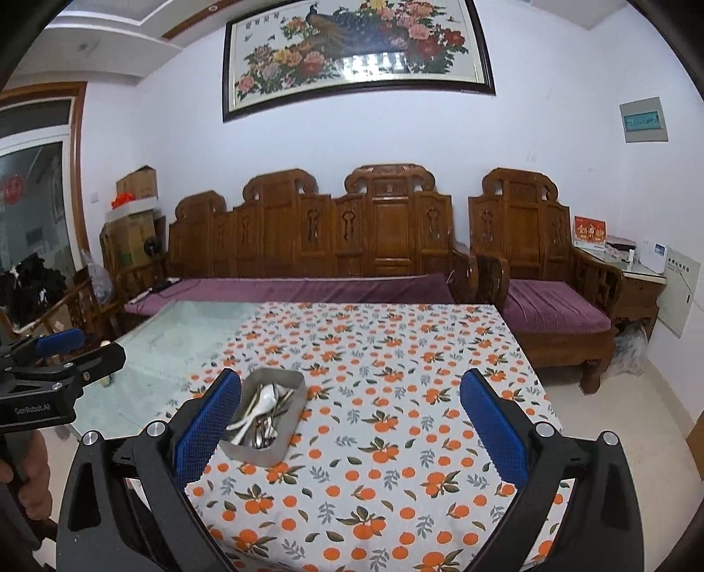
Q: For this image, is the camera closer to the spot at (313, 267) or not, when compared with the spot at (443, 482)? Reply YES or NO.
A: NO
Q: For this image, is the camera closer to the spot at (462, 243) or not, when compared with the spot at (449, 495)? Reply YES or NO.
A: NO
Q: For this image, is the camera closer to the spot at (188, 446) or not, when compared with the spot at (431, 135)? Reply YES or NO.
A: YES
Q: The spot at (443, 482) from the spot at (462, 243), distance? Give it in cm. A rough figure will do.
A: I'd say 134 cm.
